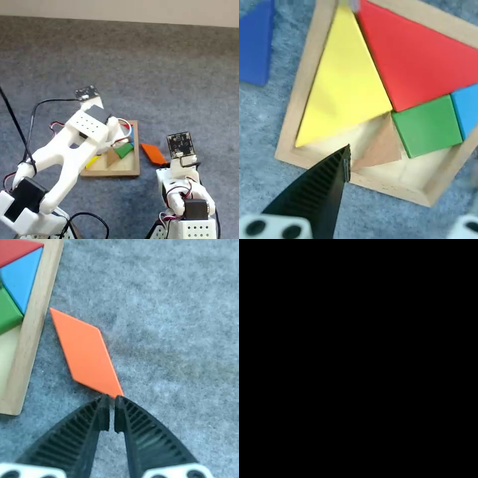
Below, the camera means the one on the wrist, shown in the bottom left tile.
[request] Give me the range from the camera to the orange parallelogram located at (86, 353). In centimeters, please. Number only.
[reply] 14
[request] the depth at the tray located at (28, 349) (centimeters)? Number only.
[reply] 14
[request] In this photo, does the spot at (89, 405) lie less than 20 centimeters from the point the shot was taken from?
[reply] Yes
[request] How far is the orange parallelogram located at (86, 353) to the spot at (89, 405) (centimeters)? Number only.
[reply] 4
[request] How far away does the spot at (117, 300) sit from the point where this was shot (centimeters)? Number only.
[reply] 15
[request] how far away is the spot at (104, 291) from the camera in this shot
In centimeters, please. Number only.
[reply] 16
